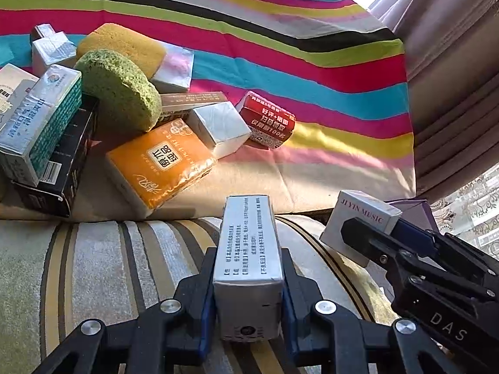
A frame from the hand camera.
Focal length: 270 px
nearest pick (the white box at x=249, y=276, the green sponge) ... white box
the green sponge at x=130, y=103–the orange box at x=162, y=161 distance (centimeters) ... 4.7
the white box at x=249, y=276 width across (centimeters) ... 2.4
